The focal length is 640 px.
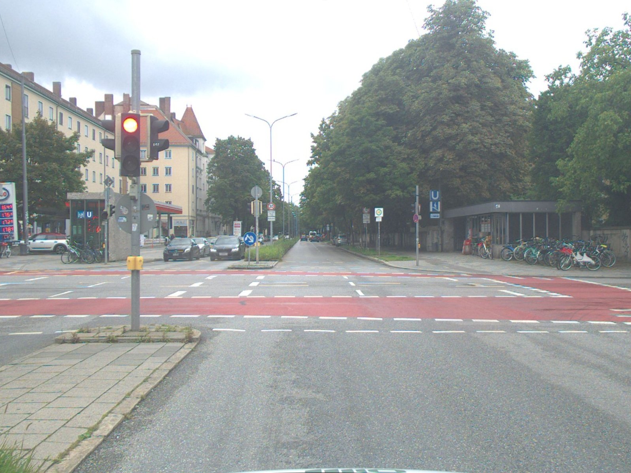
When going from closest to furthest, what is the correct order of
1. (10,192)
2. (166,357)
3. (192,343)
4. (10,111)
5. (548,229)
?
(166,357)
(192,343)
(548,229)
(10,192)
(10,111)

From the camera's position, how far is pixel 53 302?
14.9 metres

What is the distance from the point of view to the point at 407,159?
48884mm

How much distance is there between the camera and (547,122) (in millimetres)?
37749

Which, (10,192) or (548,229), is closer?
(548,229)

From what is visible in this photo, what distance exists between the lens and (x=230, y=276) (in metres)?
23.0

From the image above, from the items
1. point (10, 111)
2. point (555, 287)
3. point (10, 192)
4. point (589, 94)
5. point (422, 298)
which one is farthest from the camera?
point (10, 111)

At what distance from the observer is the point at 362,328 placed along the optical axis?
10527 millimetres

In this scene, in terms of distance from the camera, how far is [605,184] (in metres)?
32.8

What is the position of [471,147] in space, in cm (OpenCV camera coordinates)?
(1106, -601, 4502)

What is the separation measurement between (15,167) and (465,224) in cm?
3429

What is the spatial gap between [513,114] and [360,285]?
33.1m

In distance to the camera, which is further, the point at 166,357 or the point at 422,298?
the point at 422,298

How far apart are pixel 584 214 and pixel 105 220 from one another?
2608cm

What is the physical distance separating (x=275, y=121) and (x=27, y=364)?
43523 mm

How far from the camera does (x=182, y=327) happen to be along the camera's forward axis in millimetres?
9698

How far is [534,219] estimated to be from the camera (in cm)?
3497

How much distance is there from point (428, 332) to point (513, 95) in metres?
41.5

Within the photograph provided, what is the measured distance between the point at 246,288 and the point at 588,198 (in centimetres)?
2446

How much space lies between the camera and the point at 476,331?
1040 centimetres

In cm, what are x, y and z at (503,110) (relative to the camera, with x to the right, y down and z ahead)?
(1415, -903, 4783)

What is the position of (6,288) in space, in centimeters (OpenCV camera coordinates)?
(-924, 148, 1912)

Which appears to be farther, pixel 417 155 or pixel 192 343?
pixel 417 155
